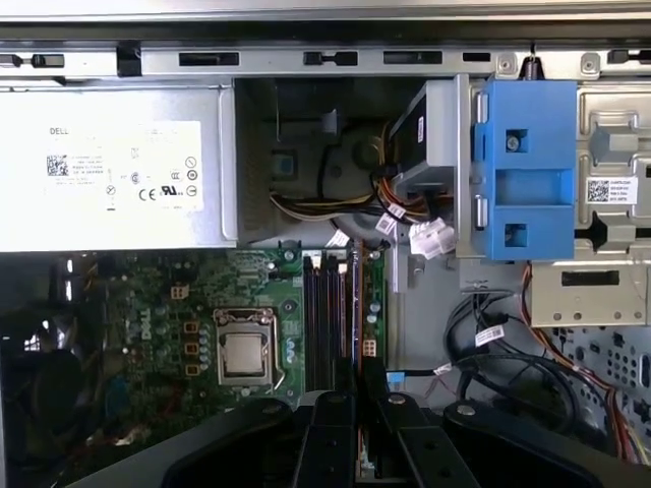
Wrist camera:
Not the length, the width: how wide is the blue drive bracket (centimeters)? Round it.
4
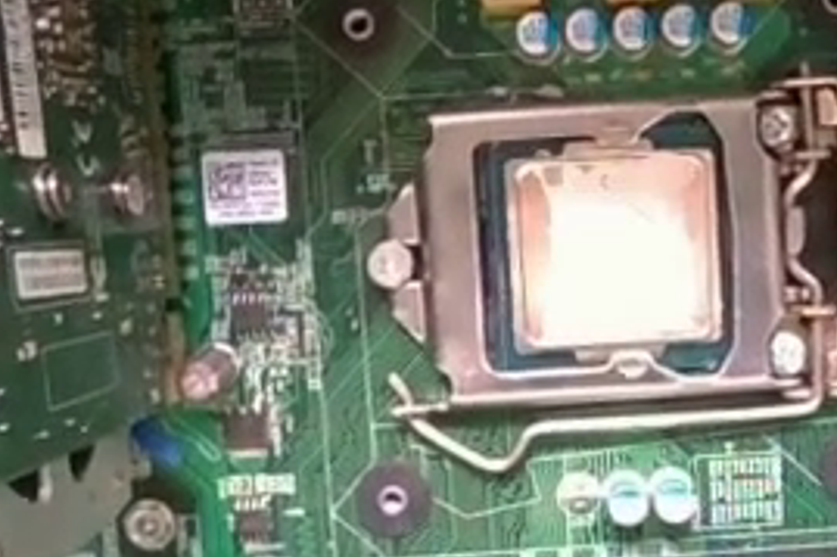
Not the length, the width: how wide is the silver square processor (centimeters)? Round it.
3
